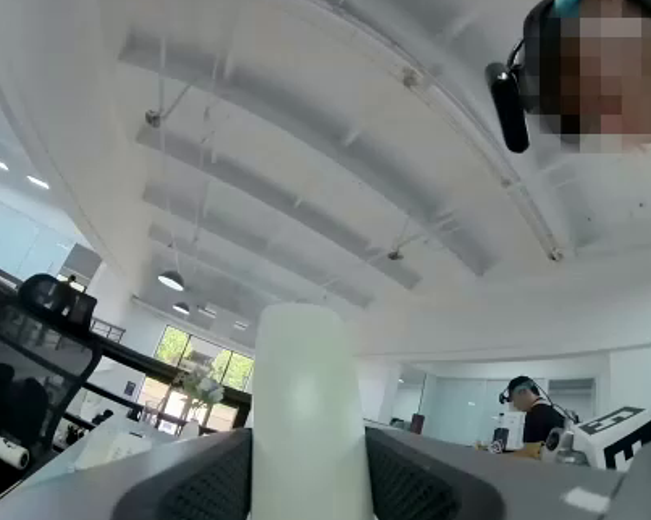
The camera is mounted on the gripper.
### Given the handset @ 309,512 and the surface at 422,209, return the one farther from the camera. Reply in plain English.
The surface at 422,209 sits farther back.

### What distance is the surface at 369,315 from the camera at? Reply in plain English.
I'd estimate 5.31 m.

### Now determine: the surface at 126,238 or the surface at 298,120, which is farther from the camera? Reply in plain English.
The more distant is the surface at 126,238.

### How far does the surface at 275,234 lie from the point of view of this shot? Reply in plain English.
Approximately 4.53 m.

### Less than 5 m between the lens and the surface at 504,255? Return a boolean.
true

